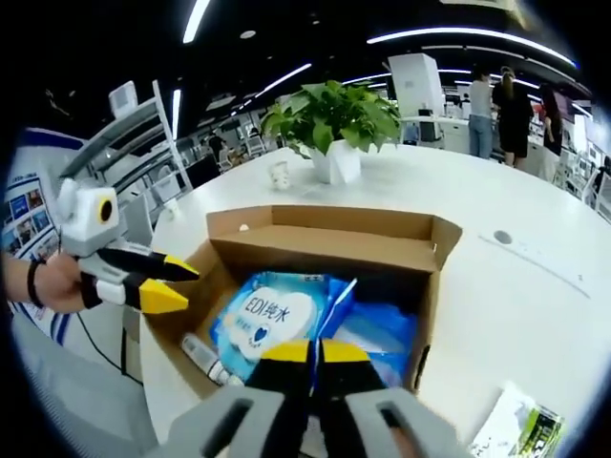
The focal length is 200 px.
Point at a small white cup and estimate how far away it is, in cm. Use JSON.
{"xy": [278, 174], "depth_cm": 60.4}
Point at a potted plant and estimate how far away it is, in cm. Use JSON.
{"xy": [334, 124], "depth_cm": 42.5}
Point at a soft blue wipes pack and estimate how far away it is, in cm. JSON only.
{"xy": [267, 320], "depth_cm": 15.6}
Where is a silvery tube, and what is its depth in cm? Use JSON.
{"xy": [200, 357], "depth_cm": 17.8}
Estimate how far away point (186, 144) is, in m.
4.497
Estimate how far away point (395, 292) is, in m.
0.156
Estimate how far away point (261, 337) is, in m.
0.144
